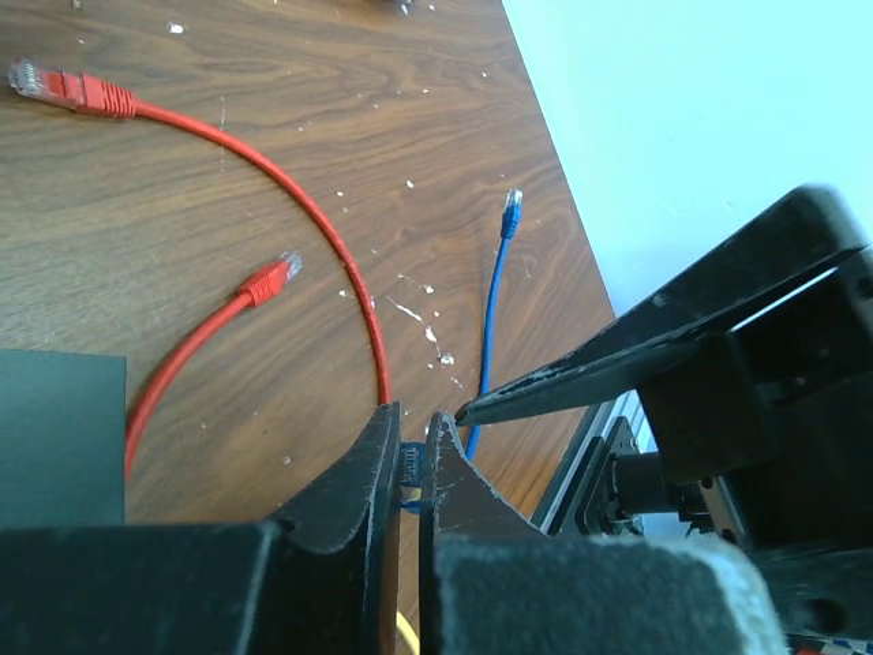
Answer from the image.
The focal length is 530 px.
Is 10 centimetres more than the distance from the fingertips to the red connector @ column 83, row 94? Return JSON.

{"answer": false}

